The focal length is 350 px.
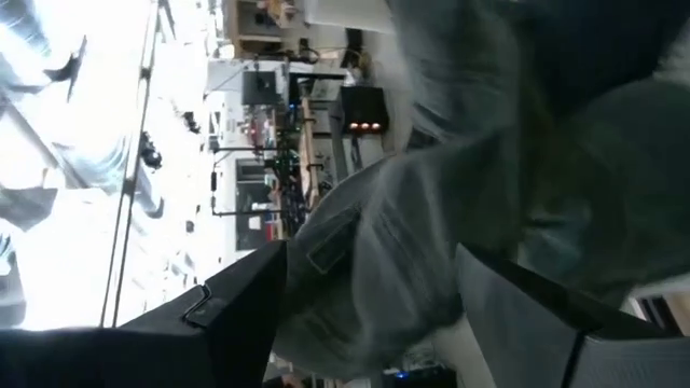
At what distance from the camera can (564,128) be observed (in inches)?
12.10

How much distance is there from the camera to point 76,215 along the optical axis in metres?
3.024

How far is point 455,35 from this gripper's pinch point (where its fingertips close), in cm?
14.6

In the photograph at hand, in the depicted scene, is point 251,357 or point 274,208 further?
point 274,208

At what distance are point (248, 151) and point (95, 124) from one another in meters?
1.912

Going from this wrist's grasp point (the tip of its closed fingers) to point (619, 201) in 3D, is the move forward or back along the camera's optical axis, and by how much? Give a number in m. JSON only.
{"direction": "forward", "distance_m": 0.156}

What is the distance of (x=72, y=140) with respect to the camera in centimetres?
301.0

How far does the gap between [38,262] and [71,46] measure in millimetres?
1806

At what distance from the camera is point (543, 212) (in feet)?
0.983

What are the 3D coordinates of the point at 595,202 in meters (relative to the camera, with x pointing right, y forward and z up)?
(0.193, 0.269, -0.004)

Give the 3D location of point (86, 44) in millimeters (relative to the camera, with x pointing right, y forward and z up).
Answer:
(-2369, 3136, 1389)

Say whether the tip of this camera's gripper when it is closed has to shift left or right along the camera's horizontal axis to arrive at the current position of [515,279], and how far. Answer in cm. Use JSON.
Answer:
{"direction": "right", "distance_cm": 2.8}

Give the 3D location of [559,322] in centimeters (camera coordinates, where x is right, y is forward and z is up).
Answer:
(3.9, 6.4, -2.3)

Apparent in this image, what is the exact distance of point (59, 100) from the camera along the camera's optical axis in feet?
9.453

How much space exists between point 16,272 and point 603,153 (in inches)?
138.67

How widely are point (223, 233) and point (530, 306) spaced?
4.853 metres

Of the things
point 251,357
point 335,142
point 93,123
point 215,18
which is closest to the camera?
point 251,357

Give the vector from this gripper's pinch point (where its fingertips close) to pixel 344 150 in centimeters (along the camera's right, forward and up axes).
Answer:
(-4.8, 425.0, 60.7)

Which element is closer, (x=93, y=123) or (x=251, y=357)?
(x=251, y=357)

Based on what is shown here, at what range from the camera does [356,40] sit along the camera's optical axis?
4869 millimetres

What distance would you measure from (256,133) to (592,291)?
4.947m

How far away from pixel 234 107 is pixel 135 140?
1.600m

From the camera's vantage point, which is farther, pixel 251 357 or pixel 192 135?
pixel 192 135

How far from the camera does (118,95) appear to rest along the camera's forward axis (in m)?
3.511

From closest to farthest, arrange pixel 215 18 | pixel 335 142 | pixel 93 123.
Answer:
pixel 93 123 → pixel 335 142 → pixel 215 18

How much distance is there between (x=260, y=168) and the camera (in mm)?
4851

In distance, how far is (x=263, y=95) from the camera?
464.5 cm
